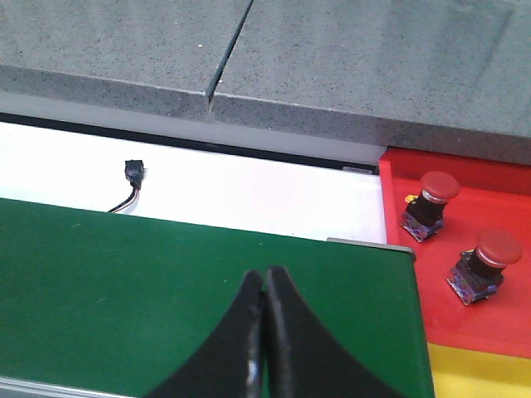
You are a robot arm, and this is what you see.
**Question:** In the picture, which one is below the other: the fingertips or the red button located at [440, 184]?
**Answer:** The fingertips.

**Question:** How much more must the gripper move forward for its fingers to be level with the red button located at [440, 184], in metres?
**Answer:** 0.290 m.

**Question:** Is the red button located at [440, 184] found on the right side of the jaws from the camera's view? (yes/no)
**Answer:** Yes.

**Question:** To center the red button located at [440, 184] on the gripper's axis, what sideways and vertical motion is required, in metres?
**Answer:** 0.172 m right, then 0.068 m down.

